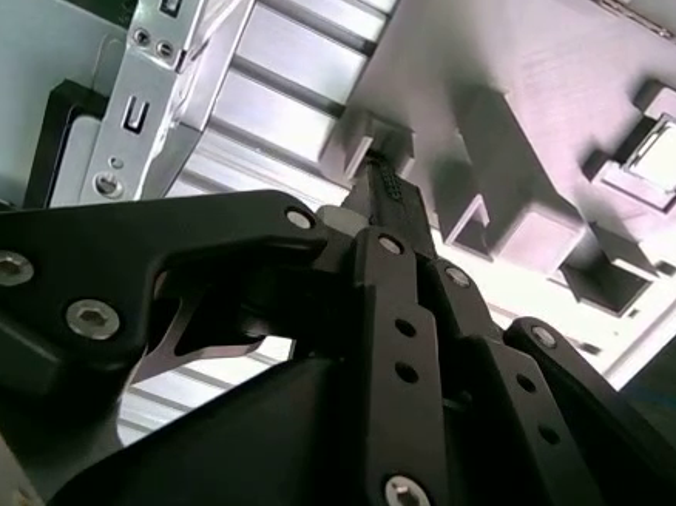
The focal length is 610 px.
Q1. nearer the camera? the point at <20, 465> or the point at <202, 102>
A1. The point at <20, 465>.

Q2. From where this photo was taken, how far away is the point at <167, 8>? A rough figure will do.
A2. 163 mm.

Q3. Estimate the real-world distance between the point at <20, 465> and the point at <281, 380>. A rough figure will do.
A3. 33 mm.

Q4. So how far away from us is the point at <11, 182> in this picture? A rough figure will do.
A4. 208 mm.

Q5. What depth does the camera see the point at <6, 363> at? A rough figure will do.
A5. 72 mm.

Q6. Determine the distance from the point at <6, 363> to the point at <11, 182>. A rough figure will do.
A6. 159 mm.

Q7. How far does the point at <199, 420> lie from the point of view of this shot? A rough figure will do.
A7. 73 mm.

